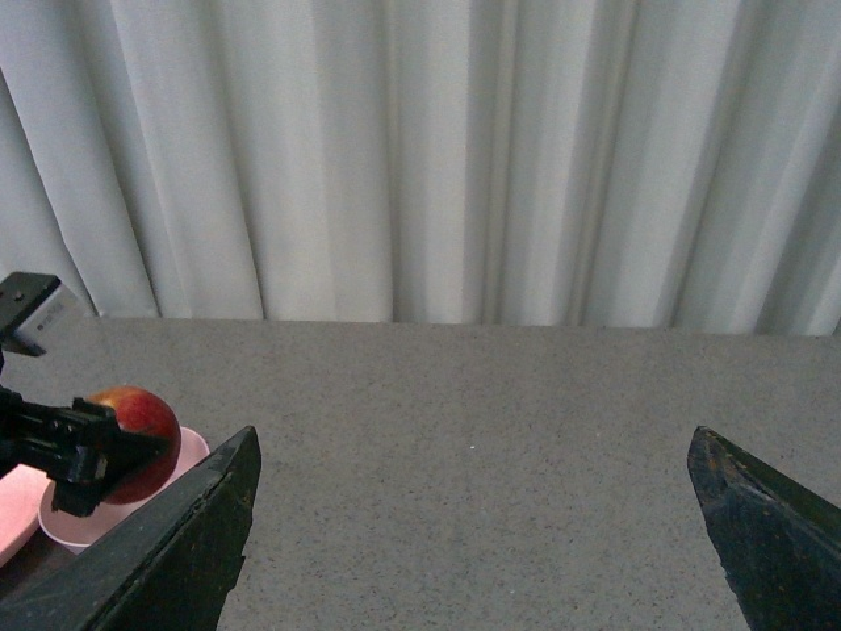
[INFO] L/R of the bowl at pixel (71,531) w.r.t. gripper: left
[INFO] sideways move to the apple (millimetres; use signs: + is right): -198
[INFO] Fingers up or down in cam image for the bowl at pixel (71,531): down
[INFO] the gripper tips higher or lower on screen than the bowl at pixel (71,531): higher
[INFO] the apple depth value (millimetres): 352
